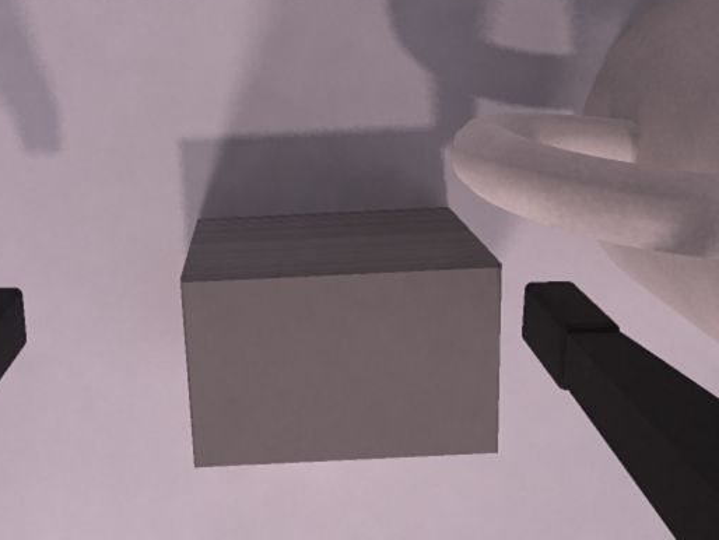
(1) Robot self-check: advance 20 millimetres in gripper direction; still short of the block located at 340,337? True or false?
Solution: false
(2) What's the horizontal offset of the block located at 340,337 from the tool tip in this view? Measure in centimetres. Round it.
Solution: Maybe 1 centimetre to the right.
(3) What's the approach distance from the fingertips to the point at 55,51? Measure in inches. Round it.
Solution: 2 inches more.
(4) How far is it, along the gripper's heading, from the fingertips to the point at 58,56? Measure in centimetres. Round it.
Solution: 5 centimetres in the pointing direction.
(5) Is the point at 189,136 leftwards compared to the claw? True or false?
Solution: true
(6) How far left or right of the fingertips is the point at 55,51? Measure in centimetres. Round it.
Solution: Just about 4 centimetres to the left.
